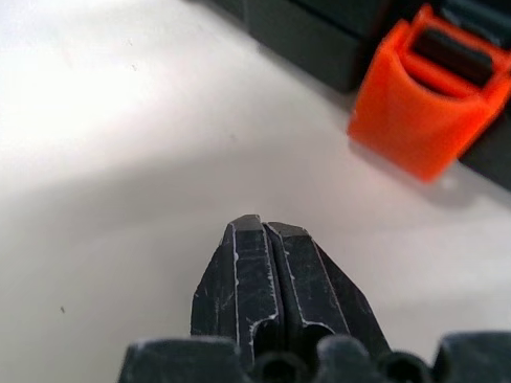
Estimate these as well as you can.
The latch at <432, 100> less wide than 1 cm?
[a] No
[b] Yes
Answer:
a
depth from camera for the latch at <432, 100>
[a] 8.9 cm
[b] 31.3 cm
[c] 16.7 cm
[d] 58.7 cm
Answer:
a
